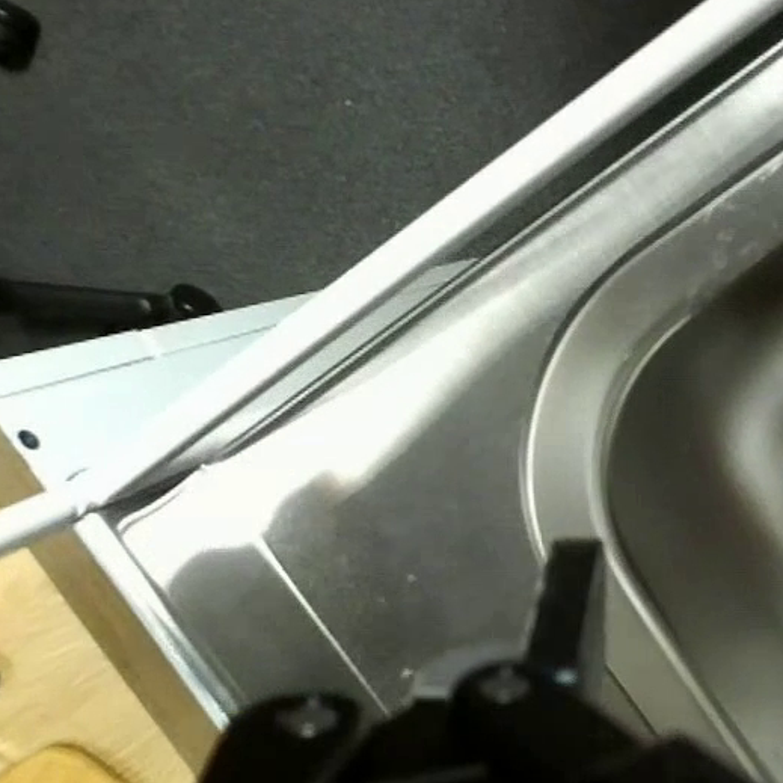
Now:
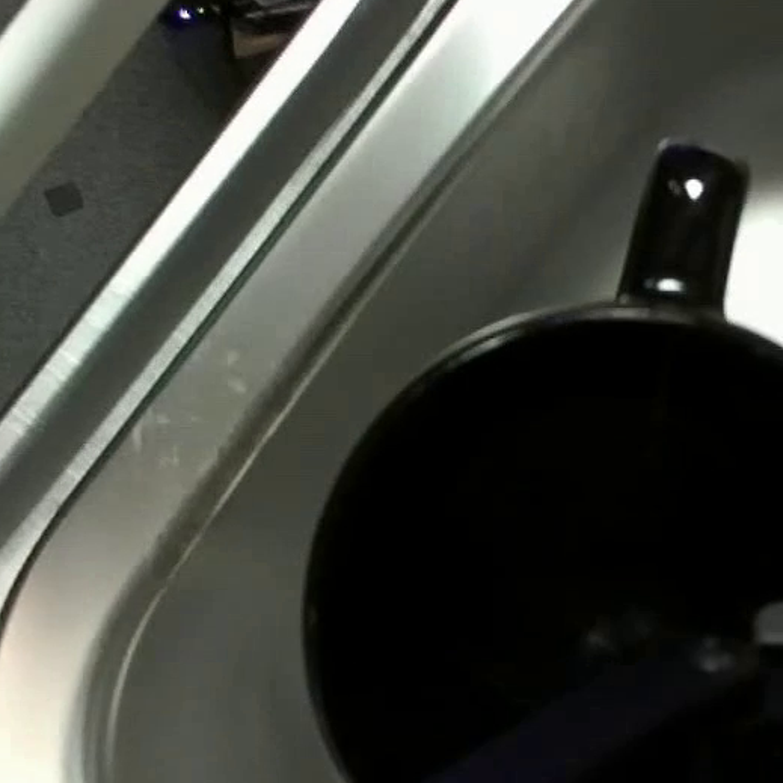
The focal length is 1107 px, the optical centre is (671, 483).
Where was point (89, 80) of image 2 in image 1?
out of view
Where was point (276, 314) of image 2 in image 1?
out of view
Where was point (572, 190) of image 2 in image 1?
out of view
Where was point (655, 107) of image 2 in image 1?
out of view
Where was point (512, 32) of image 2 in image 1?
out of view
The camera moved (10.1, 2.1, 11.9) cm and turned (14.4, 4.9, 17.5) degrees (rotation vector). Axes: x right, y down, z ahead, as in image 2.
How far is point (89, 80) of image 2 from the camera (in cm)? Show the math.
In image 1: out of view, so can't triangulate
Depth by eye ≈ 22.9 cm
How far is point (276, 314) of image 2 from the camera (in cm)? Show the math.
In image 1: out of view, so can't triangulate
Depth by eye ≈ 28.0 cm
